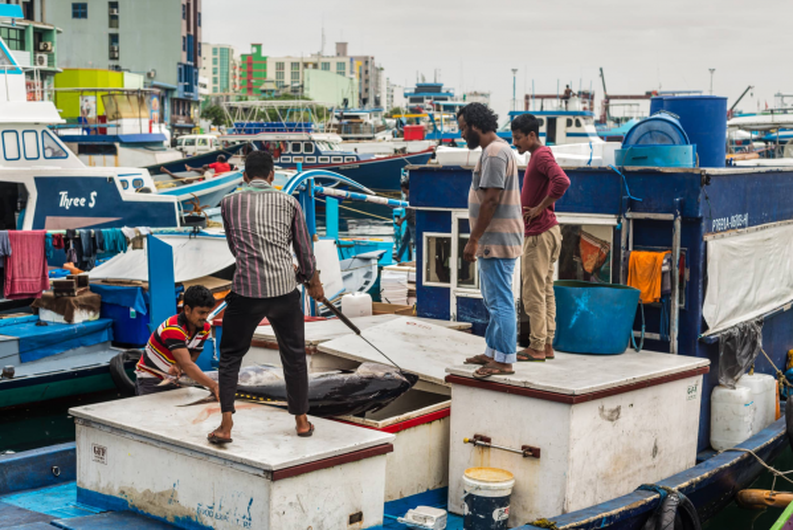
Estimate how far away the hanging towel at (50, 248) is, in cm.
1105.5
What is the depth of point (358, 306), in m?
9.51
